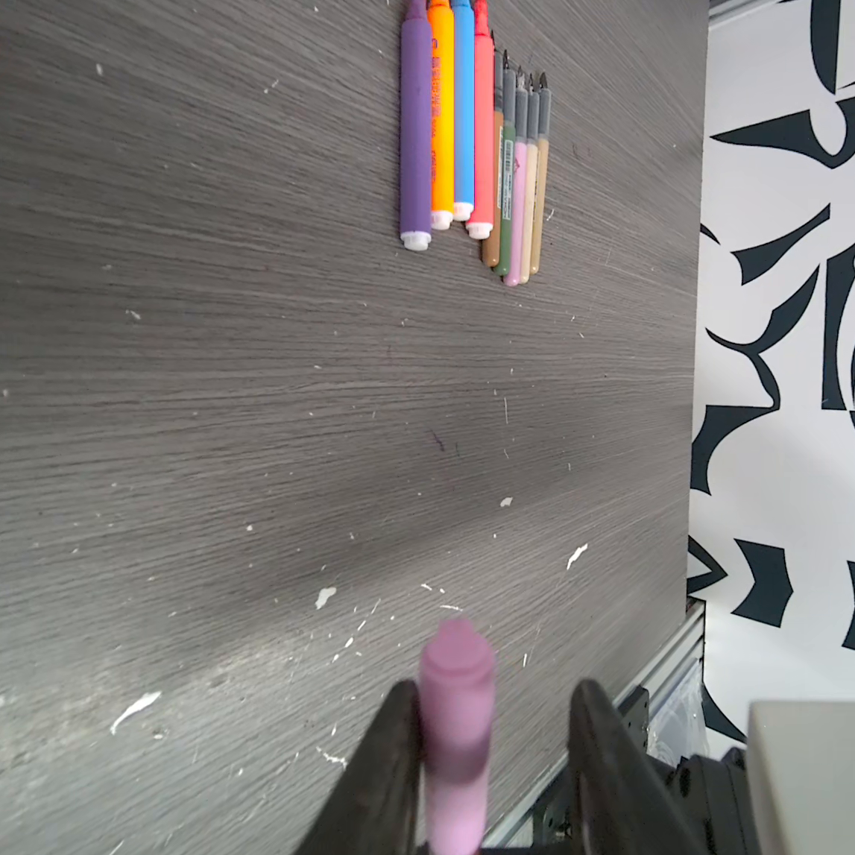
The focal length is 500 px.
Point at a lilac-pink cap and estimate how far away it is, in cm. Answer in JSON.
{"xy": [457, 698], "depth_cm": 7.6}
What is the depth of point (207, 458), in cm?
18.8
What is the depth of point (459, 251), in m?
0.29
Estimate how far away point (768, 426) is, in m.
0.63
